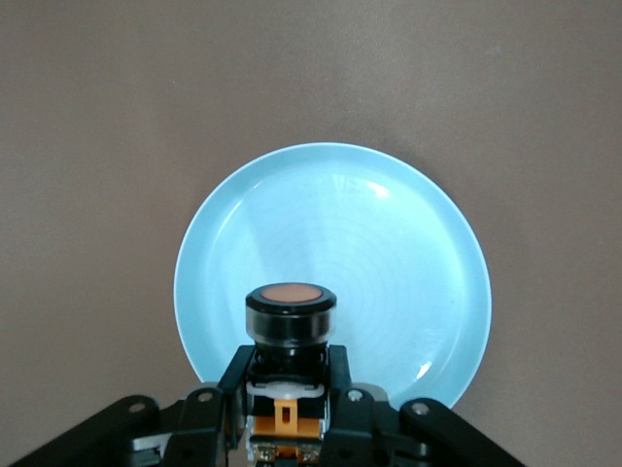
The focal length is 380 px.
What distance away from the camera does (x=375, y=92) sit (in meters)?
0.222

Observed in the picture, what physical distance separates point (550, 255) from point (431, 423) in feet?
0.522

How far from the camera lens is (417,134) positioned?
22.1cm

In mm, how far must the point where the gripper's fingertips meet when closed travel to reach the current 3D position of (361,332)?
80

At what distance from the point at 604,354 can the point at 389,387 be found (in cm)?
12.6

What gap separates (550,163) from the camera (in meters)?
0.211

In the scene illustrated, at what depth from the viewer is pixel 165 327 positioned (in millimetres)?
258

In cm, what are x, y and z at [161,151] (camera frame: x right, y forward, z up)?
(-10.0, 24.7, 5.7)

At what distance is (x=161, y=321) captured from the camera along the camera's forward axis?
0.258 metres

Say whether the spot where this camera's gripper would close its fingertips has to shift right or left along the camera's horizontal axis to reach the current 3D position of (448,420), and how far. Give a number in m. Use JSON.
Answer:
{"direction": "right", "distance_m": 0.048}

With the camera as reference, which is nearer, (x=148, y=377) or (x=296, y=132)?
(x=296, y=132)

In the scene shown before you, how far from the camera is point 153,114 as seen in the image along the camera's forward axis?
245mm

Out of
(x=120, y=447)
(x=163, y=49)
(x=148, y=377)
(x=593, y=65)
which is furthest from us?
(x=148, y=377)

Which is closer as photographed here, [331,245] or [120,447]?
[120,447]

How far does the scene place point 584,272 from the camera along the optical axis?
21.4 centimetres

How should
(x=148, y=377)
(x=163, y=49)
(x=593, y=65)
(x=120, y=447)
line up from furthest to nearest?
(x=148, y=377) > (x=163, y=49) > (x=593, y=65) > (x=120, y=447)

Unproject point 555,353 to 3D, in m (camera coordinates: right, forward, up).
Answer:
(0.143, 0.221, -0.069)

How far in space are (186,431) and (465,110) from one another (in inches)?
8.24

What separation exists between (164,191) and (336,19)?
15.2 cm

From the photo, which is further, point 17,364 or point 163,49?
point 17,364

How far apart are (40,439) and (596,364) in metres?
0.385

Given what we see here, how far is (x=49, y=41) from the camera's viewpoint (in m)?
0.251

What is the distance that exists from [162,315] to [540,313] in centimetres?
24.0

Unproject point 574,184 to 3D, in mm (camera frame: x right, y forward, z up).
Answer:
(147, 210, 30)

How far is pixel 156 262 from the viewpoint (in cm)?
25.4

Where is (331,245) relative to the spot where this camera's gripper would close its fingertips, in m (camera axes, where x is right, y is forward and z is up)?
(0.021, 0.068, 0.057)

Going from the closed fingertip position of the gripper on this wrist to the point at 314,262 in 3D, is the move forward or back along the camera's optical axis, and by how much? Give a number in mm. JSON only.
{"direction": "forward", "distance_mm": 71}
